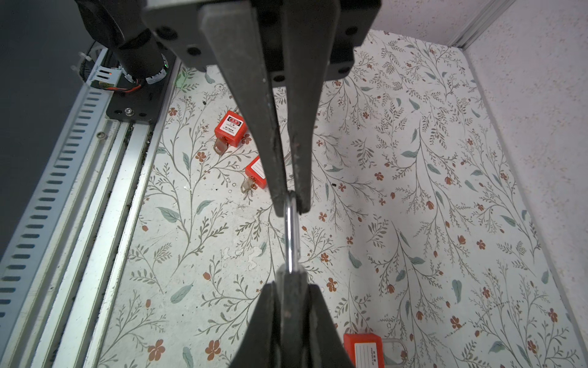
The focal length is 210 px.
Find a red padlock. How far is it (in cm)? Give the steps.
Position in the image: (231, 128)
Opposite edges: (216, 127), (240, 141)
Apparent size = √((240 − 216)² + (141 − 127)²) = 28 px
Real size ≈ 4.3 cm
Depth = focal length × real size ÷ apparent size = 210 × 4.3 ÷ 28 = 32.2 cm
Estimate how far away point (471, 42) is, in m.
0.61
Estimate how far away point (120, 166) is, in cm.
31.0
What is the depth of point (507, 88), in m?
0.51
